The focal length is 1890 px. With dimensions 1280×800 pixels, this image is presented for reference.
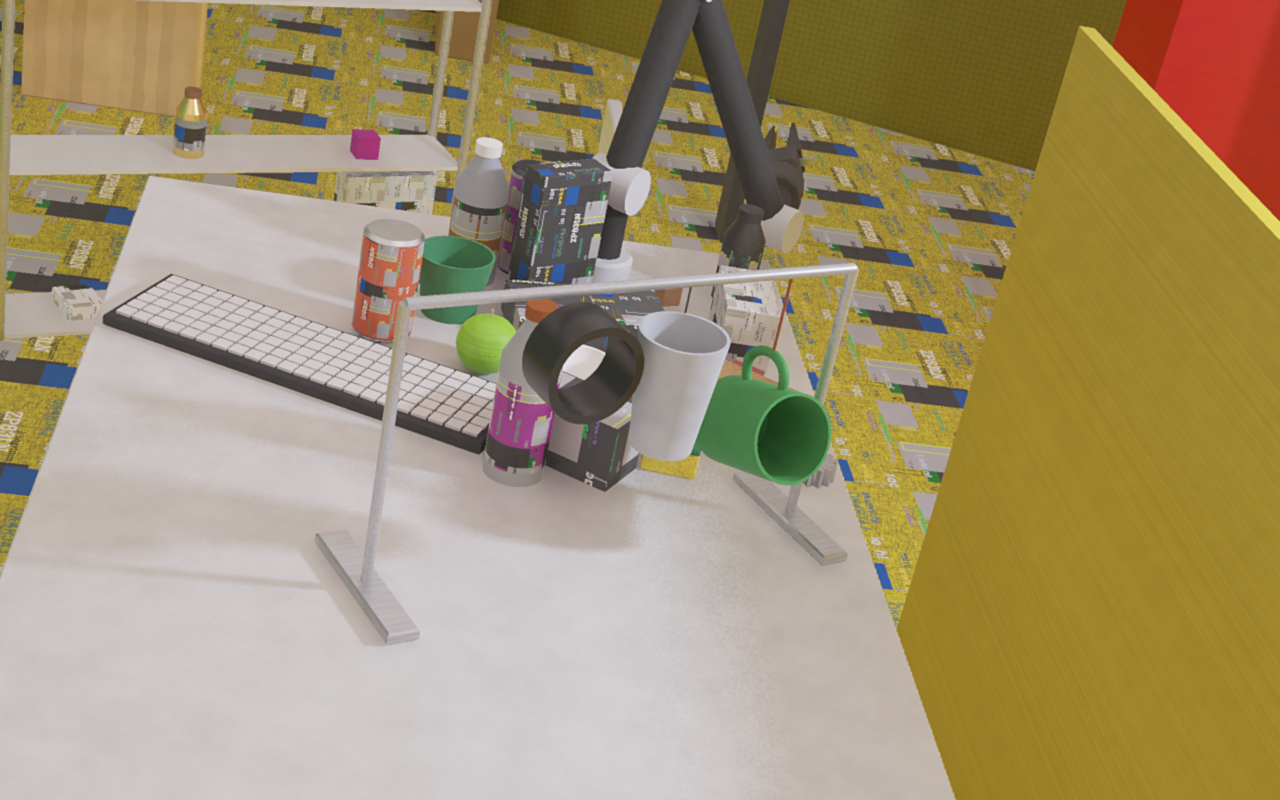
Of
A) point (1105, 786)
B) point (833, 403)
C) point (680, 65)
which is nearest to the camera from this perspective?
point (1105, 786)

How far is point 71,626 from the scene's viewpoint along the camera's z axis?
59.98 inches

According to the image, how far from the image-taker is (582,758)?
149.7cm

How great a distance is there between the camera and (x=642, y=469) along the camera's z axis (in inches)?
75.54

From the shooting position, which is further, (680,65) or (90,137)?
(680,65)

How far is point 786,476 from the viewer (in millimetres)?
1767

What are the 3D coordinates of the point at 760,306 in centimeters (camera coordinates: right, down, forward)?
(13.7, -10.6, 214.4)

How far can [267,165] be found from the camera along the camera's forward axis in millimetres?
3419

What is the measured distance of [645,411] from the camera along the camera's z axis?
64.79 inches

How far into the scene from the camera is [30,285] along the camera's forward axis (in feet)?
11.589

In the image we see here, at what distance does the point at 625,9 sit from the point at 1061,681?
3564 millimetres

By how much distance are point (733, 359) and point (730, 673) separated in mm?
591

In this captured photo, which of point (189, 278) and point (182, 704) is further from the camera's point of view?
point (189, 278)

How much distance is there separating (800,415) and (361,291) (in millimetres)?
529

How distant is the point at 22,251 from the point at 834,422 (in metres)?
1.603

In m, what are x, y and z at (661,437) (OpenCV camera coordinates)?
(0.019, 0.033, 1.652)

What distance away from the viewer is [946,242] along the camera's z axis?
15.110 ft

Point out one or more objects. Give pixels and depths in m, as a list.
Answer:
- keyboard (308, 358): 1.962 m
- bottle (519, 413): 1.804 m
